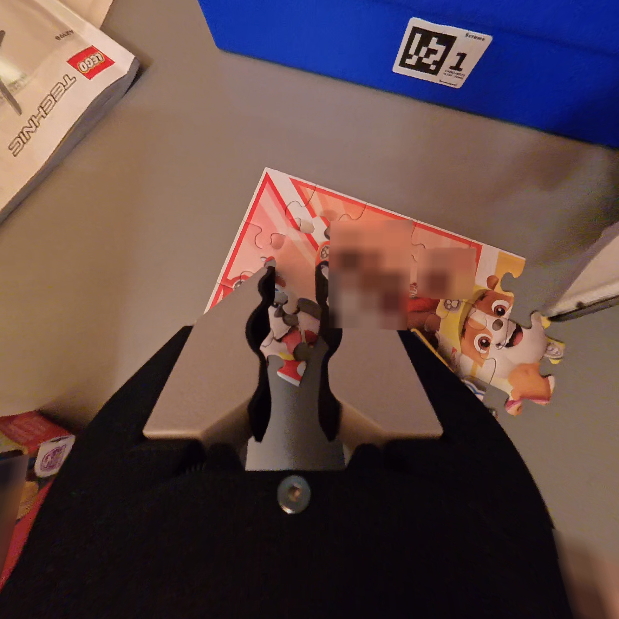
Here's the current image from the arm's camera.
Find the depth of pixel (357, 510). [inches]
2.0 inches.
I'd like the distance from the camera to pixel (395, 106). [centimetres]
17.9 centimetres.
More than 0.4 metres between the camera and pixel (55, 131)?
No.
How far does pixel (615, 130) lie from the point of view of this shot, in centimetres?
16.4 centimetres.
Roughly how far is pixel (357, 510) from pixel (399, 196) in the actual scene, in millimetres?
168 millimetres.
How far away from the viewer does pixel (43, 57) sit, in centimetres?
16.4 centimetres.
